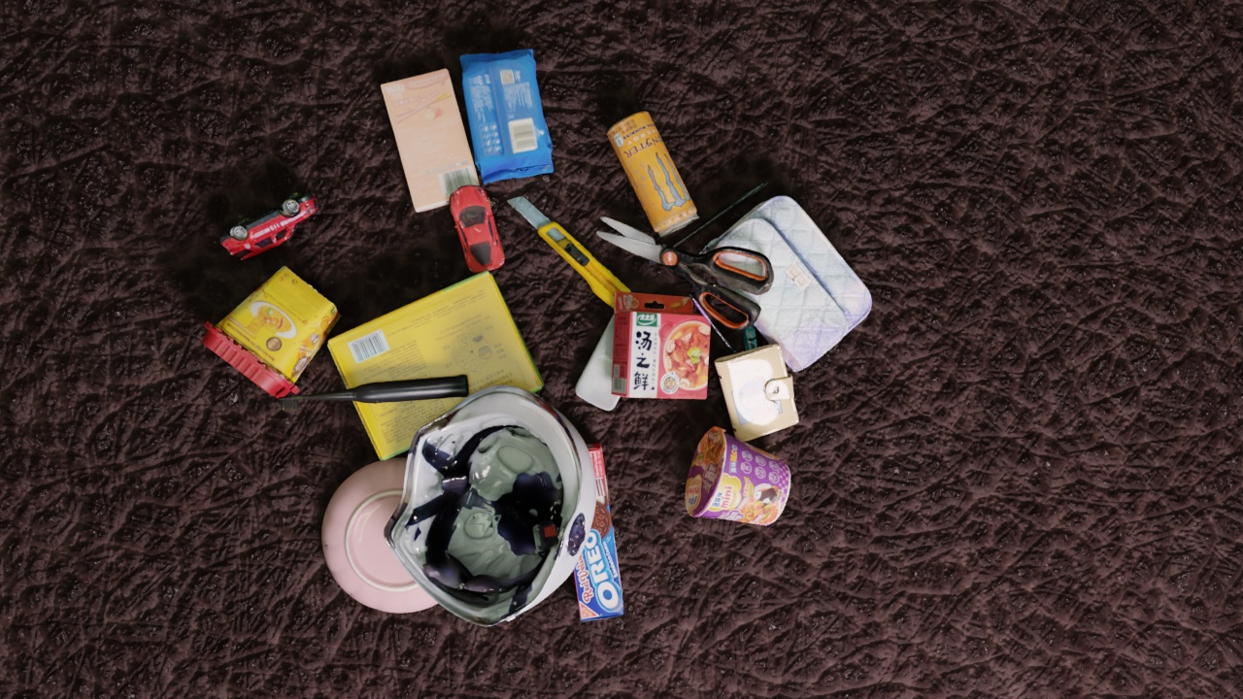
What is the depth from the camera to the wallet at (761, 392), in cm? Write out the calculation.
Opposite edges: (747, 350), (771, 433)
True size across the view ≈ 10.7 cm
Size in pixels = √((771 - 747)² + (433 - 350)²) = 86 px
Focal length ≈ 890 px
Depth = focal length · true size / size in pixels = 890 · 10.7 / 86 = 110.7 cm
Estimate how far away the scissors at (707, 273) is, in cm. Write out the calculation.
Opposite edges: (597, 233), (773, 274)
True size across the view ≈ 21.9 cm
Size in pixels = √((773 - 597)² + (274 - 233)²) = 181 px
Depth = focal length · true size / size in pixels = 890 · 21.9 / 181 = 107.7 cm
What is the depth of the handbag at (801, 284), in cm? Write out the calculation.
Opposite edges: (739, 219), (839, 342)
True size across the view ≈ 19.5 cm
Size in pixels = √((839 - 739)² + (342 - 219)²) = 159 px
Depth = focal length · true size / size in pixels = 890 · 19.5 / 159 = 109.2 cm
